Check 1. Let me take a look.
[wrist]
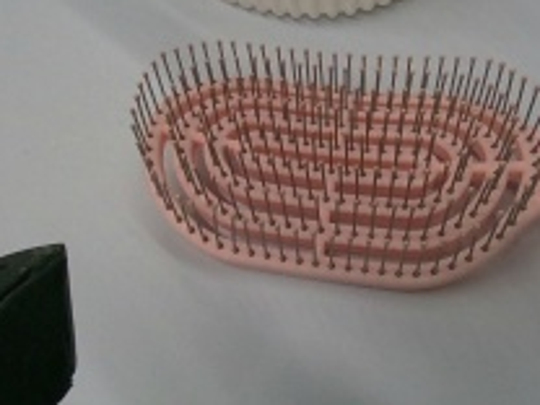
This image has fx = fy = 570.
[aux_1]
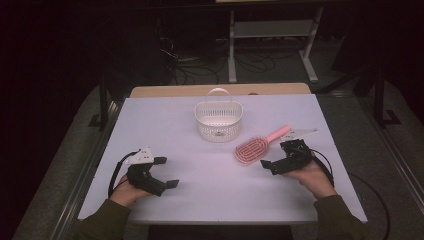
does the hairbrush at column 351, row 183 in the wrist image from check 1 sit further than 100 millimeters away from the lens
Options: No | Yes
Yes
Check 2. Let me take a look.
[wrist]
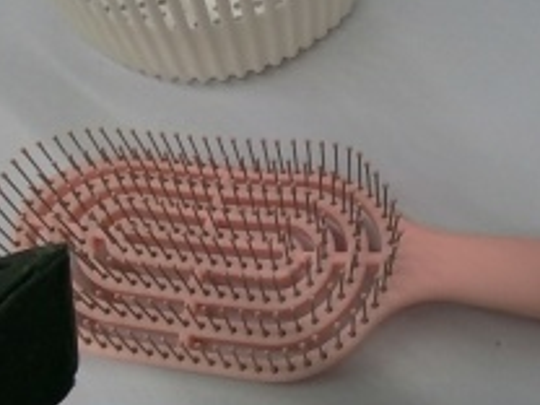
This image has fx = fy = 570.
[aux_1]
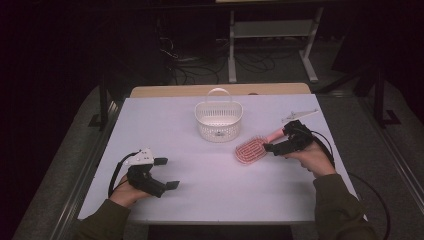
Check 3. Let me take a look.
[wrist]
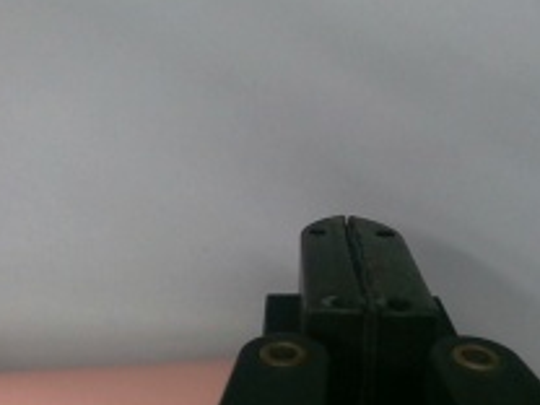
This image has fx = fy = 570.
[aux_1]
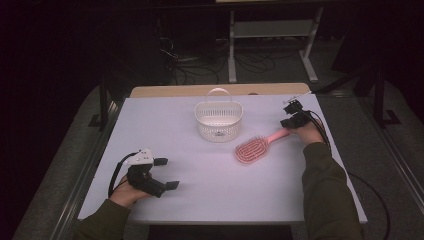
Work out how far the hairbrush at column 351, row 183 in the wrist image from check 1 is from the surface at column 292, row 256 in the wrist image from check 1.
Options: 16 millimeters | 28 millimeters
28 millimeters
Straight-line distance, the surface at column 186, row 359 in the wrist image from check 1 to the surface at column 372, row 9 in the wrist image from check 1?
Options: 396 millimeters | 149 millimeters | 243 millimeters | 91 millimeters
149 millimeters
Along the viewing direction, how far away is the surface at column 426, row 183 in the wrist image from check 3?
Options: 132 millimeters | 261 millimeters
132 millimeters
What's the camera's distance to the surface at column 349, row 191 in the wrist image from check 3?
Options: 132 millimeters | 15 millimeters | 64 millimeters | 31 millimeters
132 millimeters
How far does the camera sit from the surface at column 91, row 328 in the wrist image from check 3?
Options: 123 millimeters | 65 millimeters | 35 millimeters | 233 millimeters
123 millimeters
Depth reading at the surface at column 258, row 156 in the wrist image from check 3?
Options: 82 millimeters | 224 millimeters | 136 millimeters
136 millimeters
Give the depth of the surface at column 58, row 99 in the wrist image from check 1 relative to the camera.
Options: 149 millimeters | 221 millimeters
221 millimeters
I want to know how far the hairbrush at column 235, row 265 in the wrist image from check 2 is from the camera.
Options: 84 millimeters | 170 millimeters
170 millimeters
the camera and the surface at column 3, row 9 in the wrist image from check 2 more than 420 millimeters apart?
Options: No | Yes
No
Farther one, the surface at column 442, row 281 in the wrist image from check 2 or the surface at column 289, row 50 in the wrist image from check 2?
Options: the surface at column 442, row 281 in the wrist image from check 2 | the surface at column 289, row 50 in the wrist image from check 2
the surface at column 289, row 50 in the wrist image from check 2
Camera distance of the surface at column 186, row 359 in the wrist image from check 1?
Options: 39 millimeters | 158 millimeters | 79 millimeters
158 millimeters
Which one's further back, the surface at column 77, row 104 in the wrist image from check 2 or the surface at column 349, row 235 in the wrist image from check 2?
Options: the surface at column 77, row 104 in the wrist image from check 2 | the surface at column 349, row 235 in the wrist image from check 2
the surface at column 77, row 104 in the wrist image from check 2
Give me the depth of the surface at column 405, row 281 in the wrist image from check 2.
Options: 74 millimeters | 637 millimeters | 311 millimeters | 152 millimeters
152 millimeters
